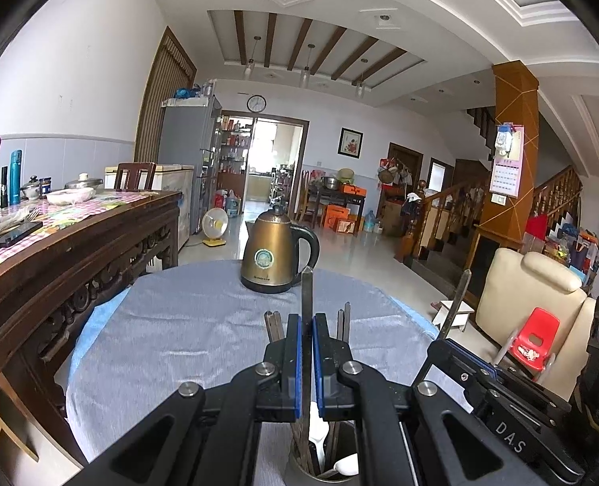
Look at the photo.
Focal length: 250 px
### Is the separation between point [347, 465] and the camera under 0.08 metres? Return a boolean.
False

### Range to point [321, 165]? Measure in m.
4.67 metres.

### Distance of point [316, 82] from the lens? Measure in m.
3.68 metres.

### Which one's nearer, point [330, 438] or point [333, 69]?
Point [330, 438].

